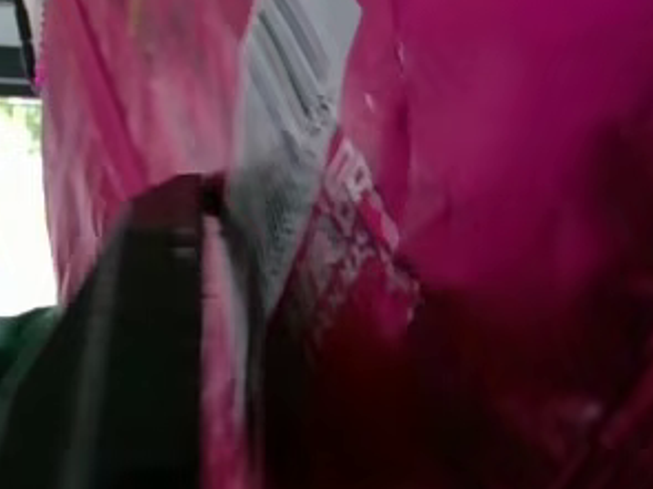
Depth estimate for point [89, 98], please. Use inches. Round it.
About 6 in.
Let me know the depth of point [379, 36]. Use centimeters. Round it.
About 7 cm.
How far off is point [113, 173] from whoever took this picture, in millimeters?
About 136 mm.
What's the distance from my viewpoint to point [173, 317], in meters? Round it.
About 0.07 m.
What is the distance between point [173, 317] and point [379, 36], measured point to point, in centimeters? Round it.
About 3 cm.
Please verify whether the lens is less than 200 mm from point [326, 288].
Yes.
